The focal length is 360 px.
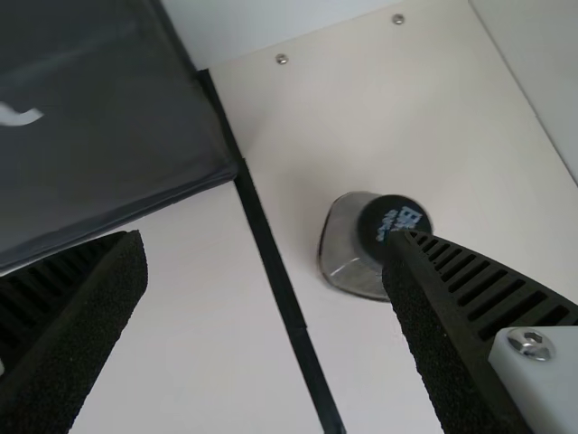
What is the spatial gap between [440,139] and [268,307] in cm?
24.0

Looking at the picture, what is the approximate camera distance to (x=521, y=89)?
373mm

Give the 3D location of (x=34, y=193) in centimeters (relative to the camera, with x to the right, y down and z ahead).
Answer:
(-16.9, -1.6, 23.3)

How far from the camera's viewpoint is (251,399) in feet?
1.022

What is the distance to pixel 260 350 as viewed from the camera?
0.321 meters

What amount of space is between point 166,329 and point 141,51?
0.246m

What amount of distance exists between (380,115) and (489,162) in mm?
119

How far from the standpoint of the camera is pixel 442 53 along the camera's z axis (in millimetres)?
384

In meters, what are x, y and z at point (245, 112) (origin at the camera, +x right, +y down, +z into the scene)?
(-0.047, -0.110, 0.374)

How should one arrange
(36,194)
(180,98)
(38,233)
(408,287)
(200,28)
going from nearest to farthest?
(408,287) < (180,98) < (36,194) < (38,233) < (200,28)

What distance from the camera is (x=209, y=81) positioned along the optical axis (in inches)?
15.09

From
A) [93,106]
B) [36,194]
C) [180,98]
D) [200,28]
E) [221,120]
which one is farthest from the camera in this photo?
[221,120]

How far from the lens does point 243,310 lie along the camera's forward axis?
1.079ft

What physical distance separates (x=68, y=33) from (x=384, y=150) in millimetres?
287

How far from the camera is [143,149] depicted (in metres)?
0.244

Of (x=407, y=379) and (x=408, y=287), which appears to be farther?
(x=407, y=379)

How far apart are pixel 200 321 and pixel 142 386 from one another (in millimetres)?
76

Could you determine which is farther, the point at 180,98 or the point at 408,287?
the point at 180,98

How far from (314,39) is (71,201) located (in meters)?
0.296

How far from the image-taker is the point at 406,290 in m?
0.096

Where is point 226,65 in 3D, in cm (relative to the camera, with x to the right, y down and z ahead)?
(-7.0, -16.6, 38.8)

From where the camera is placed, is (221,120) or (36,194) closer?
(36,194)

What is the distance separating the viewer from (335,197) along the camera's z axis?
35.2 cm
